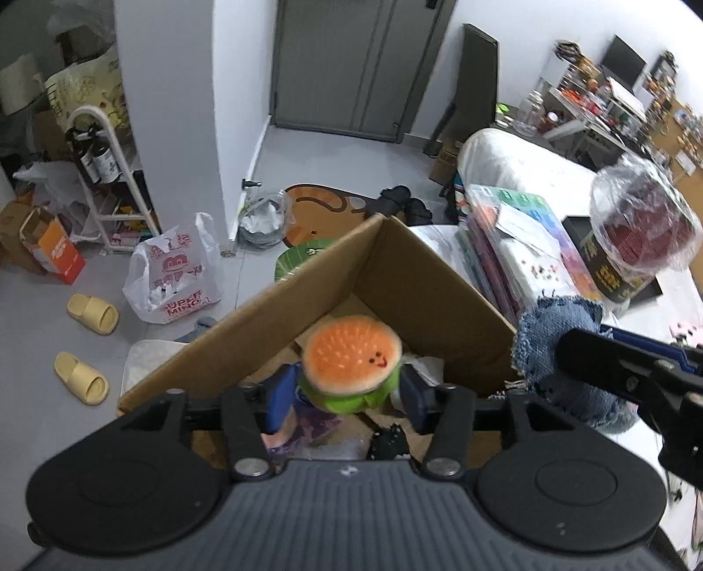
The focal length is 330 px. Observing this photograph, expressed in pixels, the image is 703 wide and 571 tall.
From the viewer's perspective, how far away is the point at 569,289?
0.27m

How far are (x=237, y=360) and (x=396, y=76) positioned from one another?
1.68m

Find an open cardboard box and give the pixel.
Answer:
(307, 307)

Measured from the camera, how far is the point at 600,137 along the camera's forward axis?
4.331 feet

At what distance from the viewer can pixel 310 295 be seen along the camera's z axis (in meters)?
0.21

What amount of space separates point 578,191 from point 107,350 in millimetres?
1822

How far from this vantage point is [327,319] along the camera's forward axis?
0.875 ft

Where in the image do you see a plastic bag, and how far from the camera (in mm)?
[175, 272], 821 mm

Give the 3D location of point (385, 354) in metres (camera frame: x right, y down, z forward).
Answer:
(0.017, 0.028, 0.146)

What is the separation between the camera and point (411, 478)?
0.06 meters

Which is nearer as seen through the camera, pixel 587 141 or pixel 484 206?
pixel 484 206

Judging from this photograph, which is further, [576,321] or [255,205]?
[255,205]

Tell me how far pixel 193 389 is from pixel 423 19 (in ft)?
5.52

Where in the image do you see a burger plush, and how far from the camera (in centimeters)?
(351, 356), 14.5 centimeters

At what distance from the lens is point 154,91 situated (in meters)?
0.57

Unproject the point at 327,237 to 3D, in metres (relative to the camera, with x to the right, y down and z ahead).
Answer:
(-0.075, -0.216, 1.257)

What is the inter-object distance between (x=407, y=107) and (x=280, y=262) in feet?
3.68

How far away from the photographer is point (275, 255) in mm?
1154

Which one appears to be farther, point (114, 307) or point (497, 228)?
point (114, 307)

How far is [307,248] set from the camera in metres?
1.20
